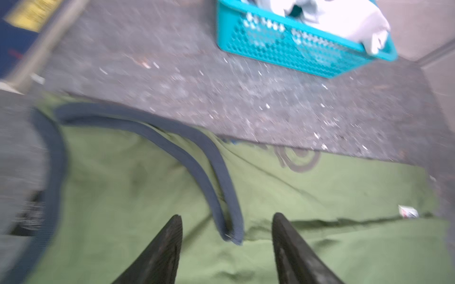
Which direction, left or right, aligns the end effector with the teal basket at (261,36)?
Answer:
right
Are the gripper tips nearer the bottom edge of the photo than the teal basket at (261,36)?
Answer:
yes
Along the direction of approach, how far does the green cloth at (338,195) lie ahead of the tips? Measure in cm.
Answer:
~14.0 centimetres
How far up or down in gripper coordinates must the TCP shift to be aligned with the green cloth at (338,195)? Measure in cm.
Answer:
down: 12.0 centimetres
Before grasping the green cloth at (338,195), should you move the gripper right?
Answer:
yes
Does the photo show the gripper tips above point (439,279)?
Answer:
yes
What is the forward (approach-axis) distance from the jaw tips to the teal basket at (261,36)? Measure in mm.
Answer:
~240 millimetres
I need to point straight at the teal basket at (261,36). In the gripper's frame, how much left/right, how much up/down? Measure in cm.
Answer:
right: 5.7 centimetres and up: 10.9 centimetres
